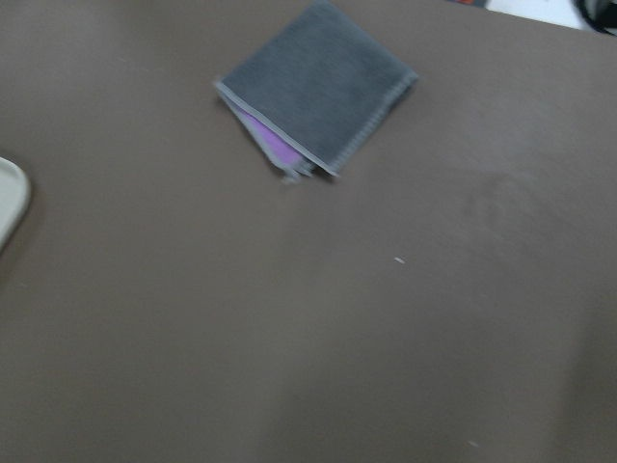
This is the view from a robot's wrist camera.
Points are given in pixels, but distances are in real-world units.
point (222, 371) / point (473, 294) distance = 187 millimeters
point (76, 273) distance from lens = 364 millimeters
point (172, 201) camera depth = 368 millimeters
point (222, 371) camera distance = 323 millimeters
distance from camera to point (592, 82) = 334 millimeters
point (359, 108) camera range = 353 millimeters
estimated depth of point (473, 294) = 308 millimeters
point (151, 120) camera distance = 392 millimeters
